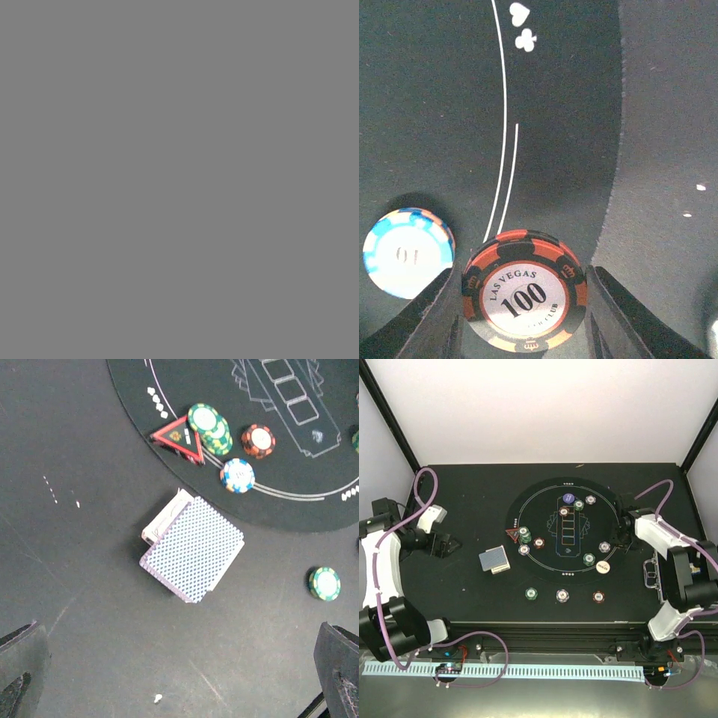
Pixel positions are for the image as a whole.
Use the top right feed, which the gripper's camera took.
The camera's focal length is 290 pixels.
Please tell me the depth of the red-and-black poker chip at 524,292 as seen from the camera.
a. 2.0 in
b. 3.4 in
b
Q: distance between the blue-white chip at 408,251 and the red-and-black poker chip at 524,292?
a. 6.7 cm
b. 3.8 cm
a
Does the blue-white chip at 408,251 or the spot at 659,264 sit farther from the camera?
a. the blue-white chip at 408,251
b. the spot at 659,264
b
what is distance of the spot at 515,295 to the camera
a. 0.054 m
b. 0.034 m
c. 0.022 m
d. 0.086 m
d
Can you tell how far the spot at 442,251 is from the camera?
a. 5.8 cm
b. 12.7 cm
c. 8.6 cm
b
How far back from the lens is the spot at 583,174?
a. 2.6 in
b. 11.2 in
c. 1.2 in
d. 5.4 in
d
